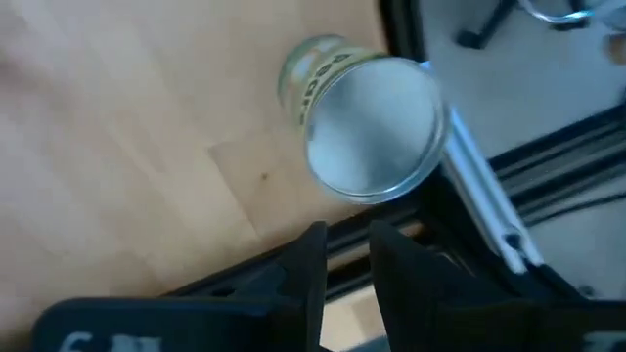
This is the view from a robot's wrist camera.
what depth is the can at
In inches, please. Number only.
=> 5.1
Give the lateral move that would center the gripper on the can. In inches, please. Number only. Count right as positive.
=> 0.4
